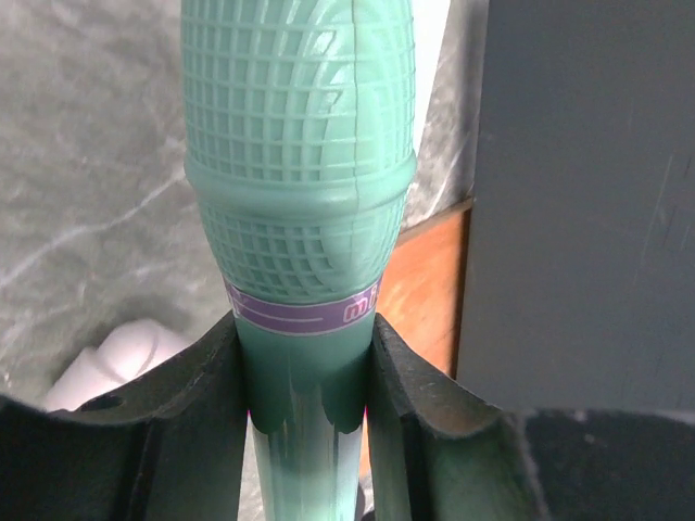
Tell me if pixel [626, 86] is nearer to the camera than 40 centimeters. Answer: Yes.
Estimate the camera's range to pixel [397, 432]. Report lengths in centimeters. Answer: Its depth is about 7 centimeters.
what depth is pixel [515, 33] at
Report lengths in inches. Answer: Estimated at 12 inches.
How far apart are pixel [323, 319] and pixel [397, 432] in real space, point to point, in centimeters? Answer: Best guess: 3 centimeters.
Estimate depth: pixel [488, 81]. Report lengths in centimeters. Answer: About 32 centimeters from the camera.
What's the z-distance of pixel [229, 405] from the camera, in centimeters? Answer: The camera is 10 centimeters from pixel [229, 405].
